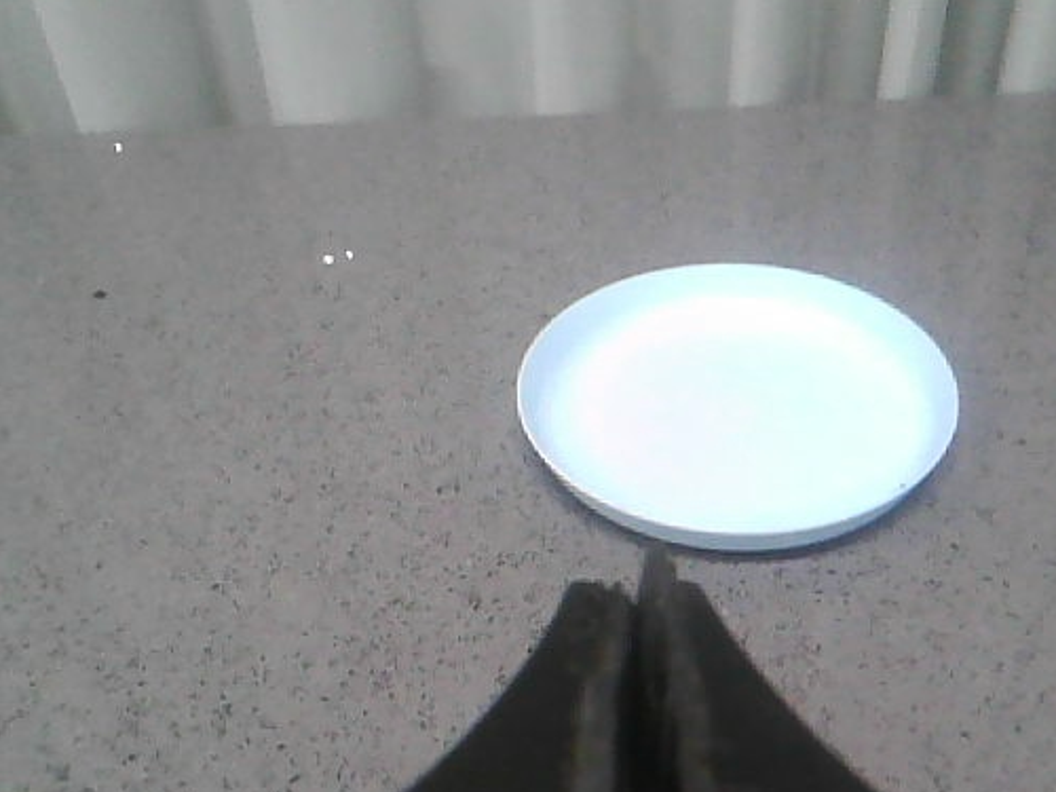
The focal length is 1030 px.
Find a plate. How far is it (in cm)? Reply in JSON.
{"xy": [725, 408], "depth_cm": 45.4}
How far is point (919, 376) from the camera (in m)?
0.449
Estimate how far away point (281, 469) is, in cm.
43.1
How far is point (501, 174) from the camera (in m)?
0.638
